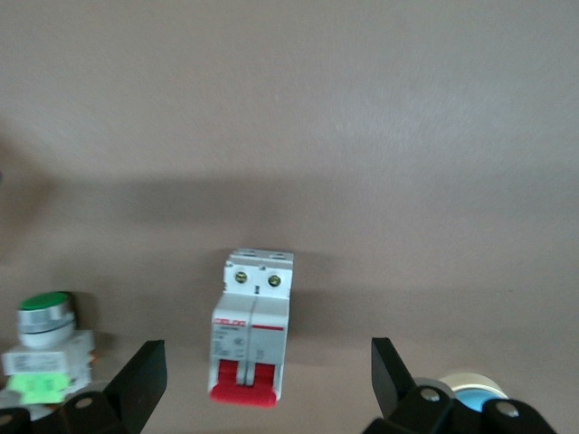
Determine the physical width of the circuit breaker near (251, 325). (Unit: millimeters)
36 mm
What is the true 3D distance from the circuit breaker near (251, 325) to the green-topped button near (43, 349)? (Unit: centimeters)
14.4 cm
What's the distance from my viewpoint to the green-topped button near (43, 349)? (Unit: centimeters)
21.3 cm
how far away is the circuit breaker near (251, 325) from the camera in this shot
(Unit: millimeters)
169 mm
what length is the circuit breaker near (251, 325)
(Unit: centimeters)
8.8 cm
